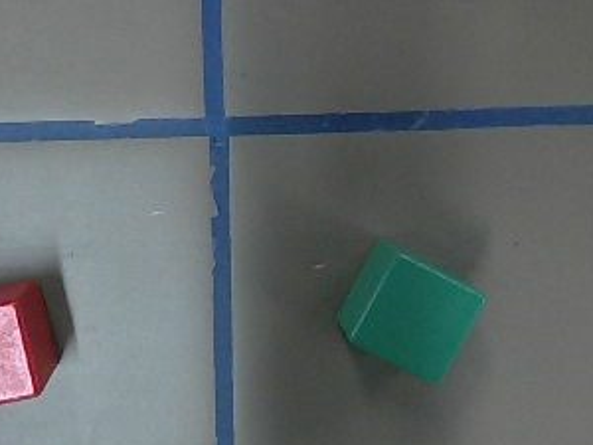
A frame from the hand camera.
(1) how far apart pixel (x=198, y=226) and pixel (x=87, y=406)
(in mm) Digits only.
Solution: 116
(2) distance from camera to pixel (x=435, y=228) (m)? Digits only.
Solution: 0.484
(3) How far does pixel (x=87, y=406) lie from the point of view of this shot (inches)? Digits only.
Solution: 19.0
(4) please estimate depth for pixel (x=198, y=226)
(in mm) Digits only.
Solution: 473
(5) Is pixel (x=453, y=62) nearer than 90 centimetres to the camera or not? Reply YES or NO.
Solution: YES.
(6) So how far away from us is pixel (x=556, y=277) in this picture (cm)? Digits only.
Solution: 49.3
